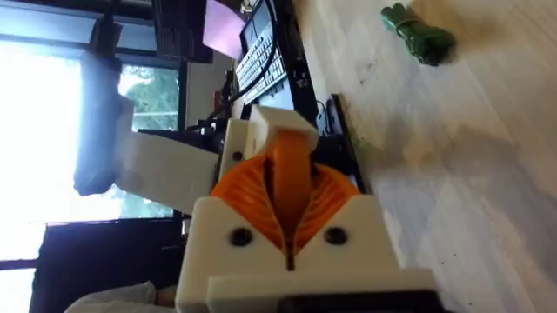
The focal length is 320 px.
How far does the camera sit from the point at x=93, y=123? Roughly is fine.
about 10 in
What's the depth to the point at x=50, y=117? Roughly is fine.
about 104 in
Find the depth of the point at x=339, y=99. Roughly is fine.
about 20 in
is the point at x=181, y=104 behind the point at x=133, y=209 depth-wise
yes
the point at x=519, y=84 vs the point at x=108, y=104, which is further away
the point at x=108, y=104
